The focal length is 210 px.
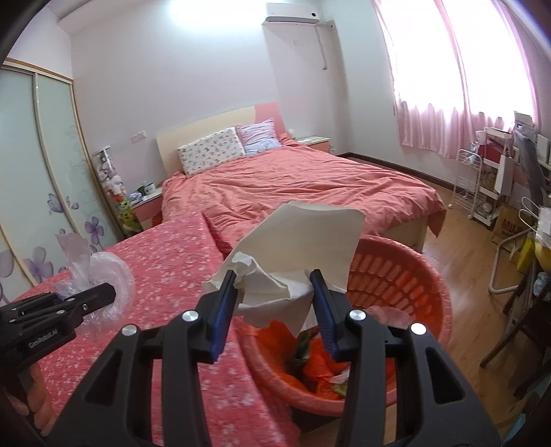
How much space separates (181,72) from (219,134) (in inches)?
37.62

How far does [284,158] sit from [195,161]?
3.067 ft

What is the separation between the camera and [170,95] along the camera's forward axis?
1.864 meters

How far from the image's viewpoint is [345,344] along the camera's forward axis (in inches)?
2.46

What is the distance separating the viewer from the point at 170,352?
5.3 cm

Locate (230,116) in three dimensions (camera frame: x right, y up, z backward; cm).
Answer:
(-50.5, 124.5, -217.2)

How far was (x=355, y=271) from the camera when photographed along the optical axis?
0.368 metres

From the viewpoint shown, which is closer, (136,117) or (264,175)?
(264,175)

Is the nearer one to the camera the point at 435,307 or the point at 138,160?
the point at 435,307

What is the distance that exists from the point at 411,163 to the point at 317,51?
2.039 metres

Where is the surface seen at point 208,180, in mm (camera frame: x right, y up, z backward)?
(-581, 397, -1788)

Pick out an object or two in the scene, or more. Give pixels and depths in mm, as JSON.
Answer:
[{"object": "orange basket", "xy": [396, 275], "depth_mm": 311}]

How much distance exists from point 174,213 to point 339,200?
41.15 inches

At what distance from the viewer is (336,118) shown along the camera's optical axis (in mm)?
2785

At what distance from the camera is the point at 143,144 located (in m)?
1.974

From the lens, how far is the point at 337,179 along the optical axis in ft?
3.890

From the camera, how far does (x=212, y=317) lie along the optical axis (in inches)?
2.99

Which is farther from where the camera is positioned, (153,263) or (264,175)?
(264,175)
